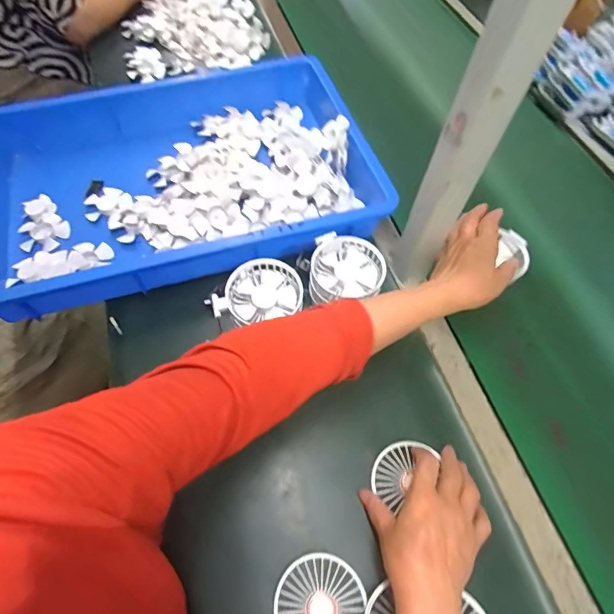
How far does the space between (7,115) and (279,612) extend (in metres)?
0.74

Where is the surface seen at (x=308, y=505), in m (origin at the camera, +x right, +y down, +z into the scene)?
(0.001, 0.219, 0.430)

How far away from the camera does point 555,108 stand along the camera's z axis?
2.428 ft

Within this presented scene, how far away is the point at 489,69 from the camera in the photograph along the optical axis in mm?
322

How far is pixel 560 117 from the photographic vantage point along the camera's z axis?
0.74m

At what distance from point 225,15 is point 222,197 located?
1.679 feet

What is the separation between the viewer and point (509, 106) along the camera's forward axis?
0.34 meters

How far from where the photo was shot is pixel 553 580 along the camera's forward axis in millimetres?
398

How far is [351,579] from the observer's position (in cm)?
38.2

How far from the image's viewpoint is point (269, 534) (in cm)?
41.2

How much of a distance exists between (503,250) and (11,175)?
733mm

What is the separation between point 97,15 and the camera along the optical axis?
82.2 cm

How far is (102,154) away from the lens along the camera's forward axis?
64.6 centimetres

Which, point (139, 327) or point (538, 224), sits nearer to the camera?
point (139, 327)

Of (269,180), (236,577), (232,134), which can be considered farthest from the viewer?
(232,134)

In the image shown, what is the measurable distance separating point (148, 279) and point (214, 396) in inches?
11.54

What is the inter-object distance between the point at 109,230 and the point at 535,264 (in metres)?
0.63

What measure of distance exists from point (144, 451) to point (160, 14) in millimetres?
945

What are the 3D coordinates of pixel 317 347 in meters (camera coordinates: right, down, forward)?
(0.009, 0.037, 0.354)

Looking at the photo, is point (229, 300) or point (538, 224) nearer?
point (229, 300)

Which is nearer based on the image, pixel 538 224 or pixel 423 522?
pixel 423 522

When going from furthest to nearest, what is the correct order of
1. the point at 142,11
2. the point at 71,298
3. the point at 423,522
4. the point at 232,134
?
the point at 142,11 → the point at 232,134 → the point at 71,298 → the point at 423,522

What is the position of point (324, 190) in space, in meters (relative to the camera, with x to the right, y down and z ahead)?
(0.024, -0.168, 0.573)
